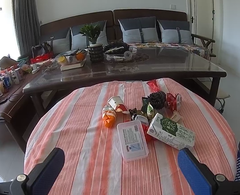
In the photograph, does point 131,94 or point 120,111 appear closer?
point 120,111

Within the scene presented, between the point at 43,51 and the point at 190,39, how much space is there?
2.226 m

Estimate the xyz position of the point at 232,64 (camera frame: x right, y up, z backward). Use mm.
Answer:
(2200, 697, -1957)

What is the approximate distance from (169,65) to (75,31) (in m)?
1.665

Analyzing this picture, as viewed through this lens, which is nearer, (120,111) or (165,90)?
(120,111)

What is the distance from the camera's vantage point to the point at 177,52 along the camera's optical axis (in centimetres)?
107.0

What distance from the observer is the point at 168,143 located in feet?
0.984

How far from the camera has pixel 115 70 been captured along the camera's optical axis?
0.743m

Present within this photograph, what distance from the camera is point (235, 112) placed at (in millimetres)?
1040

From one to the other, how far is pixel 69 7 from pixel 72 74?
5.955ft

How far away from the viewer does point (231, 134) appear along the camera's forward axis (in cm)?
30.4

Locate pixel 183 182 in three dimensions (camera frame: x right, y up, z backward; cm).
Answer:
(13.6, -17.7, -22.4)

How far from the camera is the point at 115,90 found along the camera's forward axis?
0.594 metres

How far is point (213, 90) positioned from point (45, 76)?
114.6 centimetres

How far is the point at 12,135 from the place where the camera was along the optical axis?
0.736 meters

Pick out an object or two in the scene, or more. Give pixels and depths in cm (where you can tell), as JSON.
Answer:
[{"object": "side bench", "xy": [17, 105], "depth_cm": 73.4}, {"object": "long dark glass-topped table", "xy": [168, 65]}, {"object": "orange wrapper", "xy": [109, 118], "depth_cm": 39.6}, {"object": "green-and-white milk carton", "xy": [171, 131], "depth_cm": 29.2}, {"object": "paper cup", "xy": [117, 103], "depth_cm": 43.3}, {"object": "clear plastic box", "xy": [132, 140]}]

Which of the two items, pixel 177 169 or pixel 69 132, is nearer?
pixel 177 169

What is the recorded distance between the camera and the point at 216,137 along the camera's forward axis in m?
0.307
